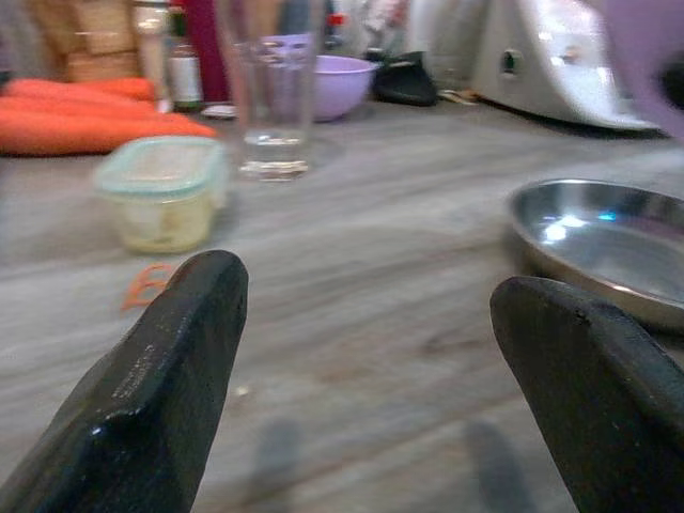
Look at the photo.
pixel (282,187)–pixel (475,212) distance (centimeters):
15.2
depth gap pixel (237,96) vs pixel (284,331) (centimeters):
13.0
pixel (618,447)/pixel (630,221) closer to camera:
pixel (618,447)
